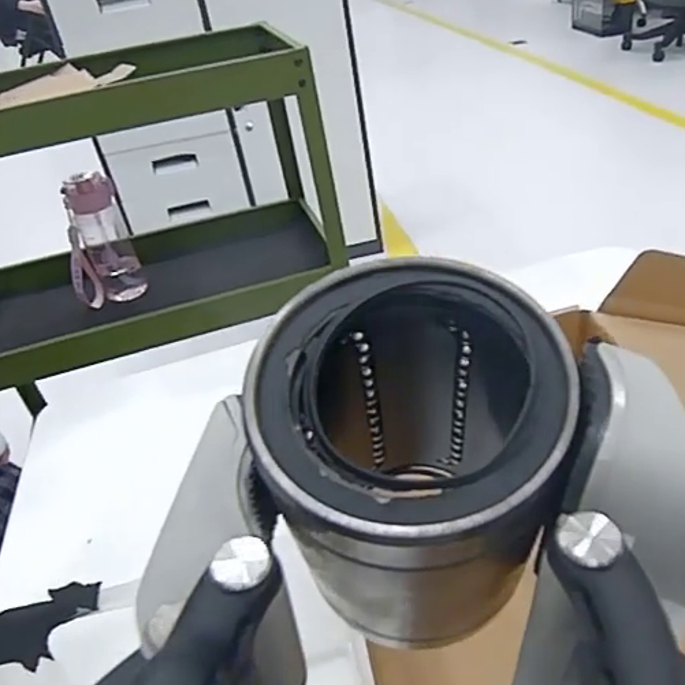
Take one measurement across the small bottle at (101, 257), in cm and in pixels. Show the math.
Real size ≈ 21.2 cm
Opposite edges: (74, 178), (116, 301)
Apparent size = √((116 − 74)² + (301 − 178)²) = 130 px
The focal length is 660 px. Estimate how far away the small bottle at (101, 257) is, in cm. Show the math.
Distance from the camera = focal length × real size ÷ apparent size = 660 × 21.2 ÷ 130 = 107.6 cm
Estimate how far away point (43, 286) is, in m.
1.204
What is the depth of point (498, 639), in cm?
36.3
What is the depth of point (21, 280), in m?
1.204
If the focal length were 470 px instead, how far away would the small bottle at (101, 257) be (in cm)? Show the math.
Distance from the camera = focal length × real size ÷ apparent size = 470 × 21.2 ÷ 130 = 76.6 cm
